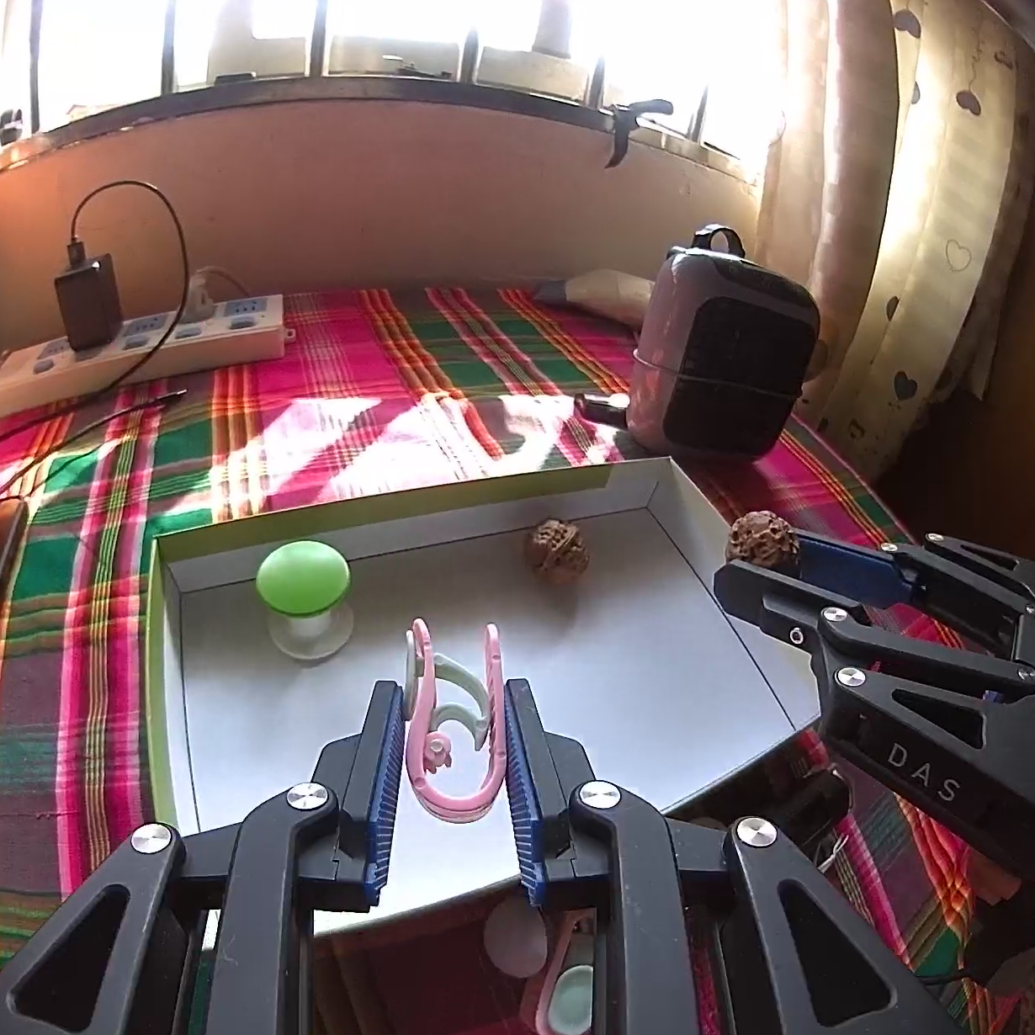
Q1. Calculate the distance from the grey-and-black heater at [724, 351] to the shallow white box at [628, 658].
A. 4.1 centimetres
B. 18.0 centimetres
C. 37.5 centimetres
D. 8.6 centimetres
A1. B

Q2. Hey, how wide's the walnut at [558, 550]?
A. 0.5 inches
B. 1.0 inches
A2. B

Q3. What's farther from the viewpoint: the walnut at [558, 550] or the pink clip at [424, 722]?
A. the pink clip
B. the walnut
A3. B

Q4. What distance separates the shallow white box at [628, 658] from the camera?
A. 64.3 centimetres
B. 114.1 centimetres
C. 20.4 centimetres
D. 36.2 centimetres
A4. C

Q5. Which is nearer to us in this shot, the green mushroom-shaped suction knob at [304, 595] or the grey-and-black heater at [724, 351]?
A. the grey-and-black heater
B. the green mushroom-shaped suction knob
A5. B

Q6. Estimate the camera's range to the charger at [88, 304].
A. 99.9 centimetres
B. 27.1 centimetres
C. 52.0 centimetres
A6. B

